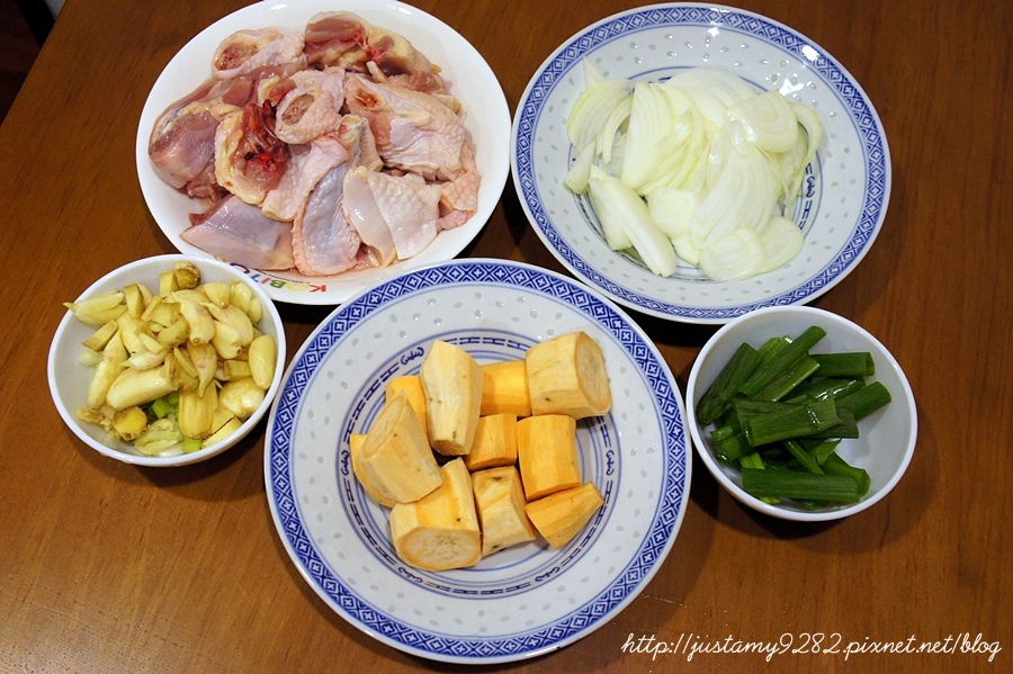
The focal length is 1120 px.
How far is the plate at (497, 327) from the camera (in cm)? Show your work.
Edge pixels: (264, 460), (692, 460)
Actual span ≈ 23.0 cm
Span in the image = 692 − 264 = 428 px
Depth = focal length × actual span / span in the image = 1120 × 23.0 / 428 = 60.2 cm
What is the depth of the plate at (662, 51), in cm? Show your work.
Edge pixels: (511, 162), (890, 162)
Actual span ≈ 22.9 cm
Span in the image = 890 − 511 = 379 px
Depth = focal length × actual span / span in the image = 1120 × 22.9 / 379 = 67.7 cm
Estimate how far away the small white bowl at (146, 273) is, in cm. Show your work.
Edge pixels: (46, 360), (285, 360)
Actual span ≈ 13.0 cm
Span in the image = 285 − 46 = 239 px
Depth = focal length × actual span / span in the image = 1120 × 13.0 / 239 = 60.9 cm
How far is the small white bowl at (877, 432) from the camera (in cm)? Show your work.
Edge pixels: (686, 413), (917, 413)
Actual span ≈ 12.3 cm
Span in the image = 917 − 686 = 231 px
Depth = focal length × actual span / span in the image = 1120 × 12.3 / 231 = 59.6 cm
